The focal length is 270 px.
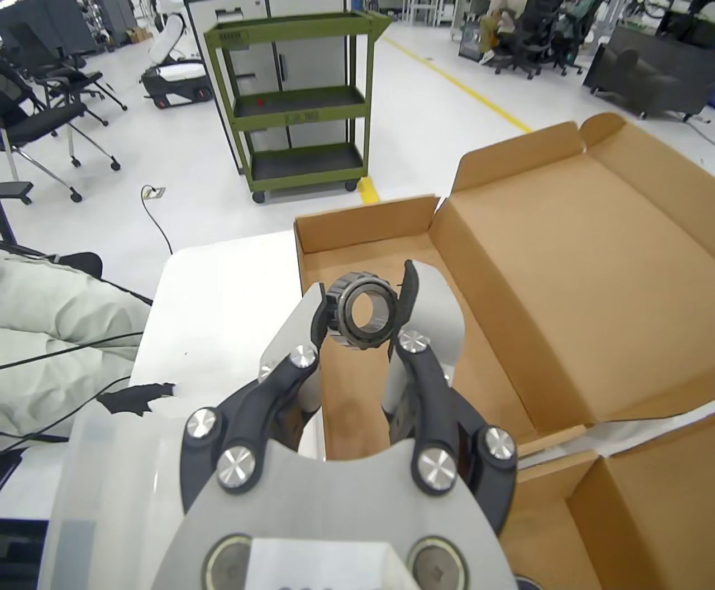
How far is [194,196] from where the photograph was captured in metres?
1.56

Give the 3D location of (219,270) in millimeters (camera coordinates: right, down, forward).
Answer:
(-199, -20, 410)

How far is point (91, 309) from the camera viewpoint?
1.761 feet

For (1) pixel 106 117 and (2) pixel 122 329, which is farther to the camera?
(1) pixel 106 117

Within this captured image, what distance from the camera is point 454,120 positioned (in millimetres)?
1972

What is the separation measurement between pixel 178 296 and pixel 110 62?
6.26 meters

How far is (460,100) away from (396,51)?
179.1cm

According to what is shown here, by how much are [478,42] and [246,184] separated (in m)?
3.33

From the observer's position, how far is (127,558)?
207 mm

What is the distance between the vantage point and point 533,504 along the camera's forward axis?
0.20 m

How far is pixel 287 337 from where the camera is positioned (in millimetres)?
96

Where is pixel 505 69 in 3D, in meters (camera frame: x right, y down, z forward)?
(1.791, -2.426, 2.832)

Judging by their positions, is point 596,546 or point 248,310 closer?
point 596,546

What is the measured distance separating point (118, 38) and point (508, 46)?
6.25 meters

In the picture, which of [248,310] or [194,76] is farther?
[194,76]

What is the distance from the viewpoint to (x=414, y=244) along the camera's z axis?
40.2cm

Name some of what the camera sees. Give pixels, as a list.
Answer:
- ribbed steel bearing ring (362, 317)

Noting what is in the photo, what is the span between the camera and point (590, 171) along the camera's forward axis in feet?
1.05
